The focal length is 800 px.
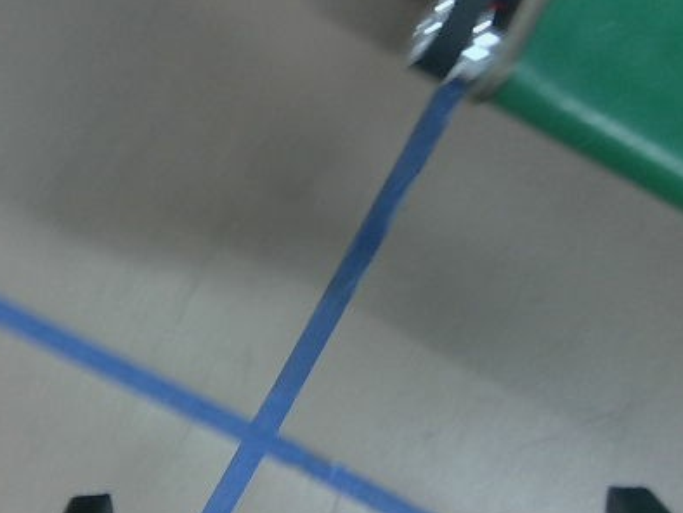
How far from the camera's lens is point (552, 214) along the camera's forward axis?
12.42 inches

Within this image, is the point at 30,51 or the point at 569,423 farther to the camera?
the point at 569,423

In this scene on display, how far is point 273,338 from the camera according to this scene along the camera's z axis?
0.306 meters

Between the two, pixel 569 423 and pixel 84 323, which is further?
pixel 569 423

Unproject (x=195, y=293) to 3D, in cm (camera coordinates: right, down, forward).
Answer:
(-5.5, 1.4, 30.1)

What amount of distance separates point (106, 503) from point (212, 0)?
202 mm

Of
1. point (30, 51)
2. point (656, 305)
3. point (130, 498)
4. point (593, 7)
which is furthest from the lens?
point (656, 305)

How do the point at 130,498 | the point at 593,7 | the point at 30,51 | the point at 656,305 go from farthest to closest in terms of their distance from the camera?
the point at 656,305, the point at 130,498, the point at 30,51, the point at 593,7

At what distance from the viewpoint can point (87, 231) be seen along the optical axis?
292 mm

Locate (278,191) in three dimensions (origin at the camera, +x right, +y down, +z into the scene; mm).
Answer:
(-24, -24, 301)

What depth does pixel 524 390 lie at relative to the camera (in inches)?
12.70

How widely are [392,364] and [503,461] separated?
0.060 metres

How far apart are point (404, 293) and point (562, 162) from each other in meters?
0.079

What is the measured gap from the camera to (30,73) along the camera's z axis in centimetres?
28.4

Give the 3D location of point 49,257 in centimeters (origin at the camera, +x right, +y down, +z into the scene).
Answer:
(-10.8, 0.0, 29.1)

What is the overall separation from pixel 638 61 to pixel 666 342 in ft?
0.436

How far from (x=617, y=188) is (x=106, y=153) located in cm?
19.5

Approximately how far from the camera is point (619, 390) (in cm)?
32.8

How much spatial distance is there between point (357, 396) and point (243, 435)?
46 millimetres

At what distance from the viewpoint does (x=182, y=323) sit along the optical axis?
30.1 centimetres

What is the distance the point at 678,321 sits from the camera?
327 millimetres

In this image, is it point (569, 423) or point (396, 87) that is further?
point (569, 423)

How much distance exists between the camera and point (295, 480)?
0.313m
